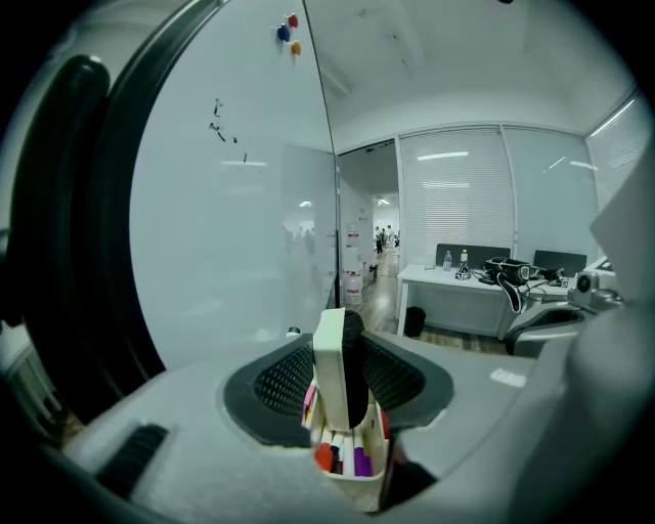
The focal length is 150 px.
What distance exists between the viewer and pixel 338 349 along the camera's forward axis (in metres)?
0.089

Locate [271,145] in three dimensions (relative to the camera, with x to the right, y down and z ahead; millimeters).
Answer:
(-61, -117, 131)

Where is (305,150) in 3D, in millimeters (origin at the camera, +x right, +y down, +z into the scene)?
(-51, -213, 263)

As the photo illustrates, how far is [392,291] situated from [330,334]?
302.0 centimetres

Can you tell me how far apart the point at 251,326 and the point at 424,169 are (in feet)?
6.740

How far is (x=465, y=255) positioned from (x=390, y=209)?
2214 mm

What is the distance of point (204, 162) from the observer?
0.193ft

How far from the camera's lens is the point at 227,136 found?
7.1 centimetres

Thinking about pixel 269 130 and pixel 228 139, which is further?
pixel 269 130

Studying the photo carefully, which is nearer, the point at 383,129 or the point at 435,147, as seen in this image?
the point at 435,147

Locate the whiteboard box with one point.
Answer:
[360, 492]

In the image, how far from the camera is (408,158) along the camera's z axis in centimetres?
152.4

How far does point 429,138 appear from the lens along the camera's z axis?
1.336 m

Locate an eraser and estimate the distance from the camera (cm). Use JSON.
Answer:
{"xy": [330, 380], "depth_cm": 8.9}

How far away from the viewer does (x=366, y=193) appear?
2.870 m

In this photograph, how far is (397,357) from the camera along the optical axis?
6.2cm

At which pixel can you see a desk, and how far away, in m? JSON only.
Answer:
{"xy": [461, 279], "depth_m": 0.997}

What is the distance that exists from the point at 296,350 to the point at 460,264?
1718 millimetres

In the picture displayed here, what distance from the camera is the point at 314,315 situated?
355mm
